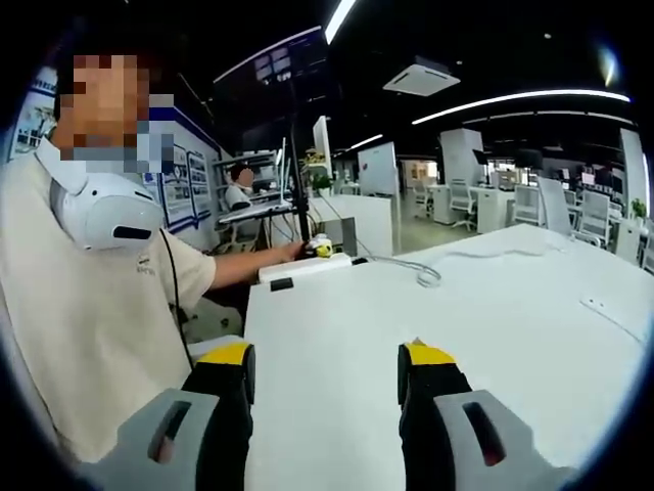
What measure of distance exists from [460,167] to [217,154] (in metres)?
6.533

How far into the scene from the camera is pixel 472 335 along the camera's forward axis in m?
0.226

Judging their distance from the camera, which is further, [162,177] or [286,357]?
[162,177]

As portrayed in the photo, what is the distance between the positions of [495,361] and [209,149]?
5.105 m

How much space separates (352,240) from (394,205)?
762 mm

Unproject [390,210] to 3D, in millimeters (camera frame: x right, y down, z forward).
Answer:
(675, -404, 2164)

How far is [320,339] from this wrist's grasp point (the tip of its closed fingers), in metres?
0.163

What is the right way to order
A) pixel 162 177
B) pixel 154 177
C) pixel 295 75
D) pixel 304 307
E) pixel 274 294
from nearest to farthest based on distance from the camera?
1. pixel 304 307
2. pixel 274 294
3. pixel 295 75
4. pixel 154 177
5. pixel 162 177

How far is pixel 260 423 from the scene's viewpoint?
0.148 m

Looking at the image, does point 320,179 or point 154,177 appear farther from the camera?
point 320,179

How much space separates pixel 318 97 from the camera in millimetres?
627

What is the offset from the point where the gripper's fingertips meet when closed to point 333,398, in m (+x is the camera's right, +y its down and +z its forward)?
(-0.004, 0.095, 0.052)

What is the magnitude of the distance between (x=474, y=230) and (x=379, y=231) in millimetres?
2429

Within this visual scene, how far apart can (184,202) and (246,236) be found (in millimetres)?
1169

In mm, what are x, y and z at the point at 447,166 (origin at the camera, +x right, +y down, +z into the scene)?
(3521, -2410, 5254)

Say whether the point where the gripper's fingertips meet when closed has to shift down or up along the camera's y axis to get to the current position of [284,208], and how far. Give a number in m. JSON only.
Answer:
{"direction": "up", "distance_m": 0.200}

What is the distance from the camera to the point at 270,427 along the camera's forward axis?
0.476ft

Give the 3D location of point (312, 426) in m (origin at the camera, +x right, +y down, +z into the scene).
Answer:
(-0.013, 0.162, 0.148)

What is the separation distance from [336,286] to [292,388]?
0.804 ft

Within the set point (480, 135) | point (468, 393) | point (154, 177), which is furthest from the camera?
point (480, 135)

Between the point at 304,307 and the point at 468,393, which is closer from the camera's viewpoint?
the point at 468,393

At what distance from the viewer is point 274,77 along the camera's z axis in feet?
2.044

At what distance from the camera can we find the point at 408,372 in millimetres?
81

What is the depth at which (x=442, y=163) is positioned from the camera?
526.1cm

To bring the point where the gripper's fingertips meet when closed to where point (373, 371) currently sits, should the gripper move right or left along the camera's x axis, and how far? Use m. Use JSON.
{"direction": "right", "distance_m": 0.041}

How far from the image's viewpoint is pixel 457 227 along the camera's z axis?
11.415 feet

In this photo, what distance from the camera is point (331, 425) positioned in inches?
5.82
